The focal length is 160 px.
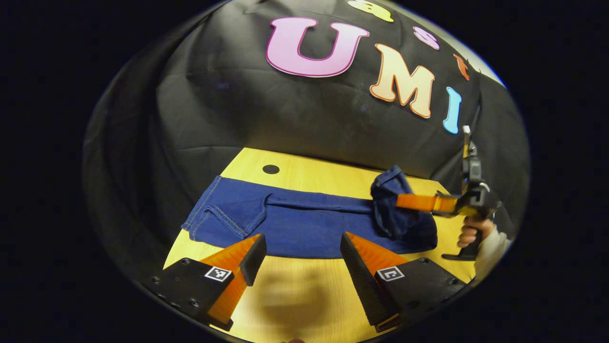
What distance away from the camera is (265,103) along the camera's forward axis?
43.2cm

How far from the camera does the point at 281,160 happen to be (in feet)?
1.680

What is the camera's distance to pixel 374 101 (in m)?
0.413

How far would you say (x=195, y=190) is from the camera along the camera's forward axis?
1.805 feet

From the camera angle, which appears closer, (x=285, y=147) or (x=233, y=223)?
(x=233, y=223)

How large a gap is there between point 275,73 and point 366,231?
551mm

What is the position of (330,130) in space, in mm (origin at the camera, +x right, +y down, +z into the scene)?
(89, -168, 492)

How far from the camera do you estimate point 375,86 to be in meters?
0.379

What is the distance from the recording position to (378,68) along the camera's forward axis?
1.101 ft

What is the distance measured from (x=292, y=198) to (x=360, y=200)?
0.610 feet

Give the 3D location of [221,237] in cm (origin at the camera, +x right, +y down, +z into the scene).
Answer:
(-14.8, 13.0, 21.5)

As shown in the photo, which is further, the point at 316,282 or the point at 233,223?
the point at 233,223

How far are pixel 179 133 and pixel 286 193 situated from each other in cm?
49.6

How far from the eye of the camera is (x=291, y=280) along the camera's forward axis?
0.591ft

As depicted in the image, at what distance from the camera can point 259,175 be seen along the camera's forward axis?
0.419 metres

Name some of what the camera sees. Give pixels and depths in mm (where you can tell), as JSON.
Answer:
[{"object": "jeans", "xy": [304, 228], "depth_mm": 281}, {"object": "light sleeve", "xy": [493, 248]}, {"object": "bare worktop", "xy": [295, 296]}, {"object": "cuffs", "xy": [209, 214], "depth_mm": 250}]

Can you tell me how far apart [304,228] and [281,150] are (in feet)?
1.194

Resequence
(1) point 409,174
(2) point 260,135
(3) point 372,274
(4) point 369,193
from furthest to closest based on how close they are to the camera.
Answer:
(1) point 409,174 → (2) point 260,135 → (4) point 369,193 → (3) point 372,274
